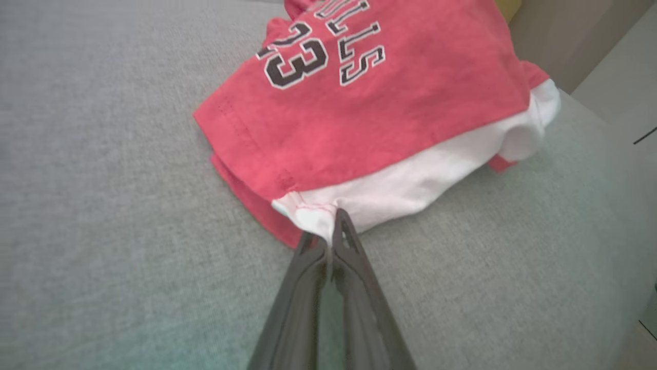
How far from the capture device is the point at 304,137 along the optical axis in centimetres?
11.9

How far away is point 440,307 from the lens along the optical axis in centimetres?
11.0

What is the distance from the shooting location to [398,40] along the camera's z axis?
12.0 cm

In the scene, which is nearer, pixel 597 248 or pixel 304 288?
pixel 304 288

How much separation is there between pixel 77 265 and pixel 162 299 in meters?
0.030

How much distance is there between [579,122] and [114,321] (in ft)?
1.530

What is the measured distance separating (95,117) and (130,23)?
0.356 ft

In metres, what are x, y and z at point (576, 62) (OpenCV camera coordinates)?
(0.670, -0.362, 0.639)

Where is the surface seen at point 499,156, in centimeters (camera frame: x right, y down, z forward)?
(9.7, -2.2, 14.0)

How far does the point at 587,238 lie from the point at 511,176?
7.1 cm

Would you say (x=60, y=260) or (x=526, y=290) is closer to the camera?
(x=60, y=260)

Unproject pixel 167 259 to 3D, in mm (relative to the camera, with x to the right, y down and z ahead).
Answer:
(-57, 22, 87)

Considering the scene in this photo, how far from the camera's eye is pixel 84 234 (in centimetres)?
8.4

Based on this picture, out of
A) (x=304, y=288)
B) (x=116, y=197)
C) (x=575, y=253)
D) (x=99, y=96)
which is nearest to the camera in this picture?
(x=304, y=288)

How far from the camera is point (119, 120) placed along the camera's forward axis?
113mm

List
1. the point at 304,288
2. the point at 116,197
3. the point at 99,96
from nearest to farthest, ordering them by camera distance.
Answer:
the point at 304,288, the point at 116,197, the point at 99,96

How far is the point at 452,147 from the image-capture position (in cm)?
12.7

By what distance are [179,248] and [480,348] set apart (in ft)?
0.427

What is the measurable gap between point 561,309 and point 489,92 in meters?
0.125

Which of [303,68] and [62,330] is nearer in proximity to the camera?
[62,330]

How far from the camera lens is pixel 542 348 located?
0.384ft

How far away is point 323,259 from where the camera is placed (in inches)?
3.11

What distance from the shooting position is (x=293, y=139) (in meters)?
0.118
